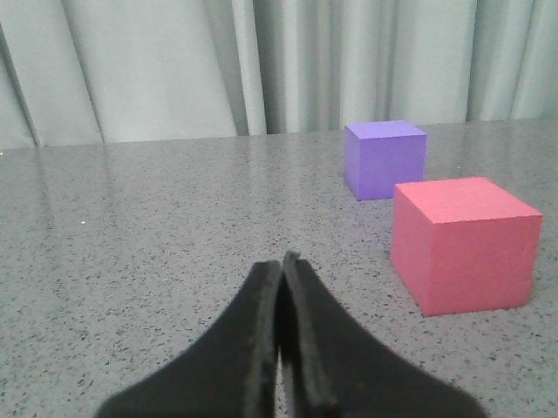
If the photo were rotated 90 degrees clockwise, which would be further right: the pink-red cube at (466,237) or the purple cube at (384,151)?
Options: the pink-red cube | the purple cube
the purple cube
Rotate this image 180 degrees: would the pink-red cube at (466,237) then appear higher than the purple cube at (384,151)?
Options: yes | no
yes
